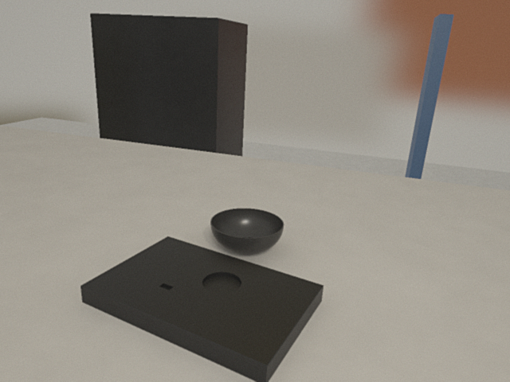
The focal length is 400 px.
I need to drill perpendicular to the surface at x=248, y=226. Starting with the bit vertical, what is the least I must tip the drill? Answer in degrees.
49
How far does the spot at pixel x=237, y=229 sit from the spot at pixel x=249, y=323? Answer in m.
0.18
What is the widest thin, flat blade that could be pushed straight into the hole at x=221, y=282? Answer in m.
0.04
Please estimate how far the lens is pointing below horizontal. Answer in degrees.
20
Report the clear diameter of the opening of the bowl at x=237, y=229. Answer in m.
0.08
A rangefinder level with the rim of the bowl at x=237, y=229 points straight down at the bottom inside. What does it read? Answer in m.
0.03
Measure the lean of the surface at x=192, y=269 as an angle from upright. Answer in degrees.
90
